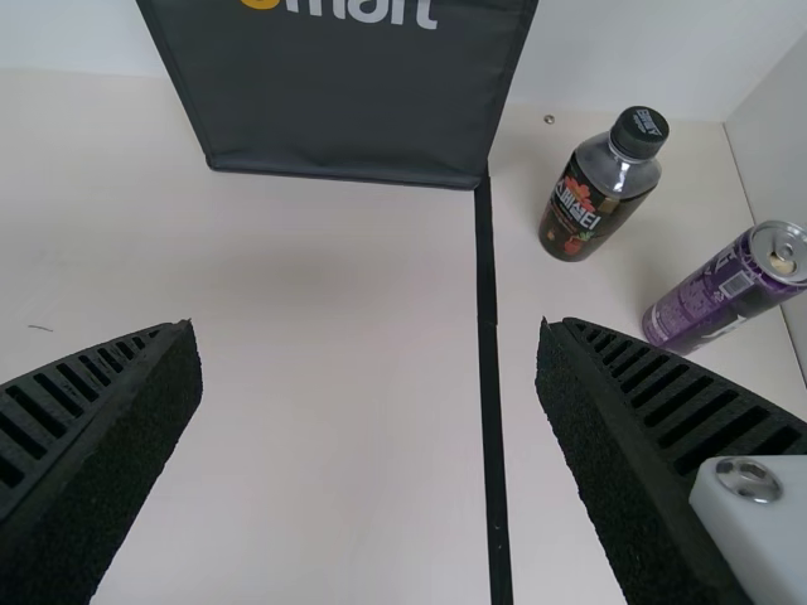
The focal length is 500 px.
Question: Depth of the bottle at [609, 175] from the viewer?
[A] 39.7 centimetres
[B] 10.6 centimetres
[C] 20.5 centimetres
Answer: [A] 39.7 centimetres

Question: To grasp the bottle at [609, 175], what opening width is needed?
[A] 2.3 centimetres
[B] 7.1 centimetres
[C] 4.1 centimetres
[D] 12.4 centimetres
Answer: [B] 7.1 centimetres

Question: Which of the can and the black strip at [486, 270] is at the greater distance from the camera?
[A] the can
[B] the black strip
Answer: [B] the black strip

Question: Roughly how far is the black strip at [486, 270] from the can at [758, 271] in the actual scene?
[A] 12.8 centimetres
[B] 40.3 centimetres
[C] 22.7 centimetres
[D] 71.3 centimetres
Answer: [C] 22.7 centimetres

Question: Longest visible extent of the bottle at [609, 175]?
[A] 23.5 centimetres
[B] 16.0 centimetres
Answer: [B] 16.0 centimetres

